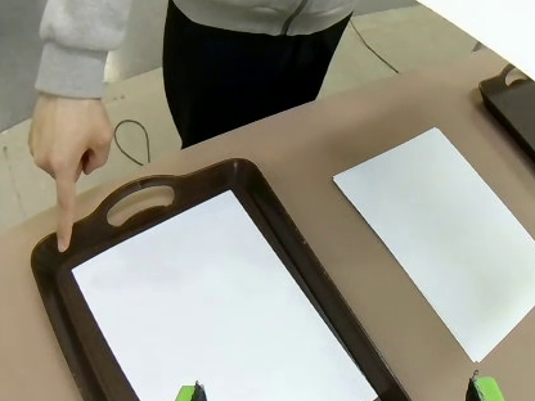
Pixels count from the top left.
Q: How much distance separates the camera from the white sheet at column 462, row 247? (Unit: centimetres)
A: Roughly 60.2cm from the viewpoint.
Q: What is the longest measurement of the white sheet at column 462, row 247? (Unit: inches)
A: I make the white sheet at column 462, row 247 about 11.6in.
